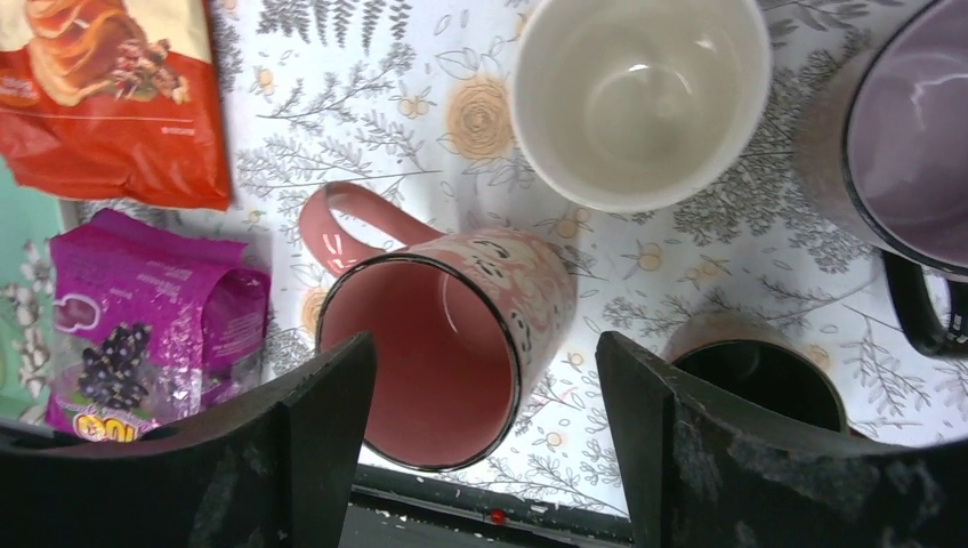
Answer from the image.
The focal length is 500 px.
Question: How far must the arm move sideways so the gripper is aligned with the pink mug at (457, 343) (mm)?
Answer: 18 millimeters to the left

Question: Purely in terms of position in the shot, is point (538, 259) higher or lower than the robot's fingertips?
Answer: higher

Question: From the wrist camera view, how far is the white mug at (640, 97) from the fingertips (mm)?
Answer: around 164 millimeters

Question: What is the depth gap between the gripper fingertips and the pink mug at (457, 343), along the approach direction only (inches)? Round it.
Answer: around 3 inches

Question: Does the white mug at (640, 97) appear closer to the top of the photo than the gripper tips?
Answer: yes

